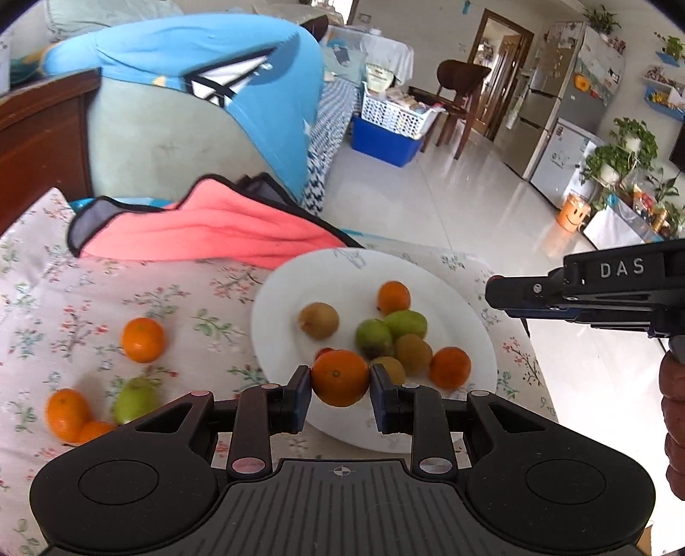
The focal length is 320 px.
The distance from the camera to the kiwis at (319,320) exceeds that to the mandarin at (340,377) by 91 millimeters.
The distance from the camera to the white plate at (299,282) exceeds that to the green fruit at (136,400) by 122 millimeters.
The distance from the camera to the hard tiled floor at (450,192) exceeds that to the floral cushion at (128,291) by 1332 millimeters.
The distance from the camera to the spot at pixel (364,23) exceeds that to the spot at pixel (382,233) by 2029 millimeters.
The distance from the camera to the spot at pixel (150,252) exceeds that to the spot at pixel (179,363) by 63 millimeters.
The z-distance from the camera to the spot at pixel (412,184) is 1497 millimeters.
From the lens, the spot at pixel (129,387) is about 152 millimeters away.
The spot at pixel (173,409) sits 84 millimeters from the camera.
